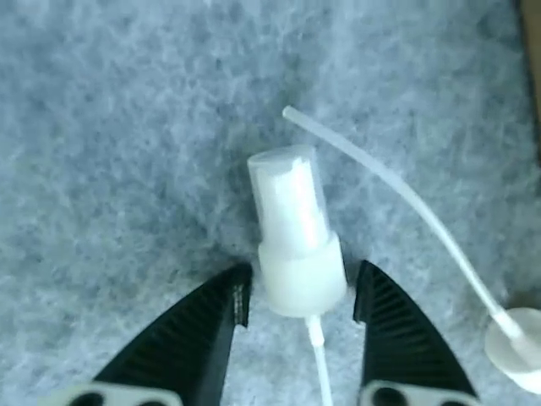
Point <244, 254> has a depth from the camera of 4.4 inches.
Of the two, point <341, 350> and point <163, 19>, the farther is point <341, 350>.
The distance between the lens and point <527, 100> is 4.3 inches.
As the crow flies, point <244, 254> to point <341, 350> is 1.9 inches.
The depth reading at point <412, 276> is 4.8 inches.
